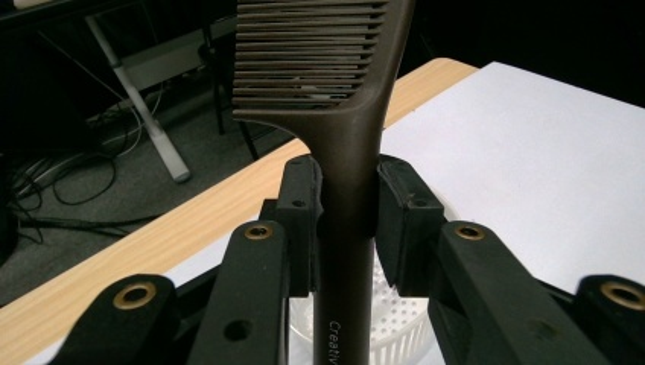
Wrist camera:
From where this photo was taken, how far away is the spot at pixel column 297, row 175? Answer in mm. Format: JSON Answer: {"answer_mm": 94}
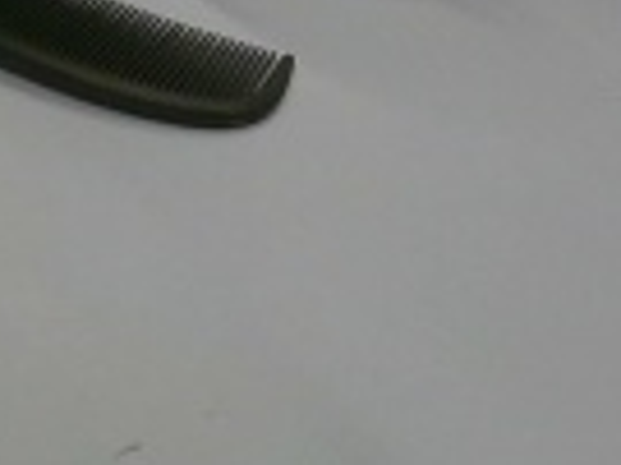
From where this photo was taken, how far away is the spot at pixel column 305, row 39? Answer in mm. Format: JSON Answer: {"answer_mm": 322}
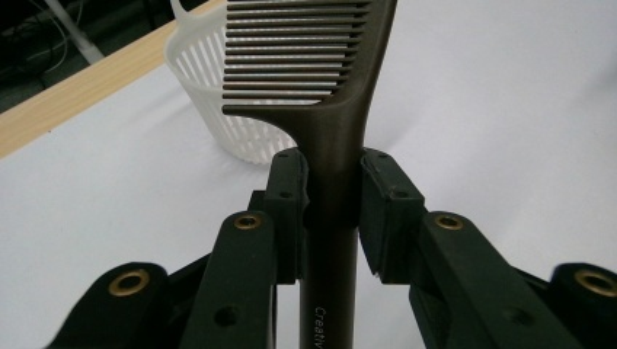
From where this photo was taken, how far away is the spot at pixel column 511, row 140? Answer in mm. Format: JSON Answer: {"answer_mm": 258}
